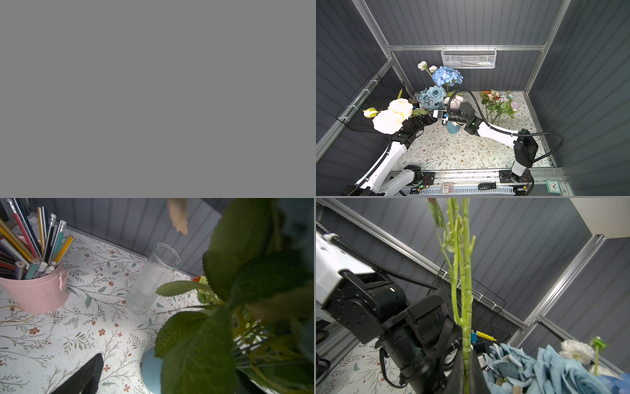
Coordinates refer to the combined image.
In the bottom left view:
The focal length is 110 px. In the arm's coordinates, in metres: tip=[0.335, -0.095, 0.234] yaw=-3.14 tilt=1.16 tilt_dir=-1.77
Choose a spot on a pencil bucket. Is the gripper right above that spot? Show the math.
Pencil bucket: pixel (39, 295)
Going straight down, the gripper lands at: (114, 376)
Gap right in the picture ≈ -0.172 m
Gap up in the picture ≈ 0.110 m
Picture right, in the arm's axes = (cos(yaw), sin(yaw)) = (cos(-3.14), sin(-3.14)) = (-1.000, -0.002)
Picture up, in the arm's axes = (-sin(yaw), cos(yaw)) = (0.002, -1.000)
Move = gap right · picture right + gap up · picture up = -0.172 · (-1.000, -0.002) + 0.110 · (0.002, -1.000) = (0.172, -0.110) m
Goal = tip + move = (0.335, -0.095) + (0.172, -0.110) = (0.507, -0.205) m
Length of the move = √(0.172² + (-0.110)²) = 0.204 m
Lined up (within 0.02 m)? 0.204 ≥ 0.02, so no
